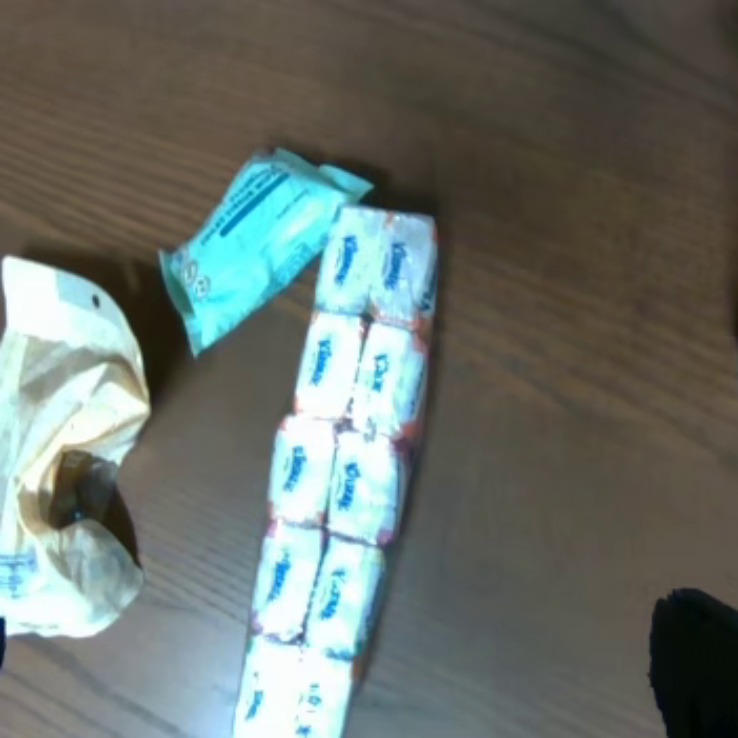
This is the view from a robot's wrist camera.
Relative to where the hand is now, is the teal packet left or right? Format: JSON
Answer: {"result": "left"}
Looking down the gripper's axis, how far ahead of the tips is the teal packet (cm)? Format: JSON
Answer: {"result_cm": 29.6}
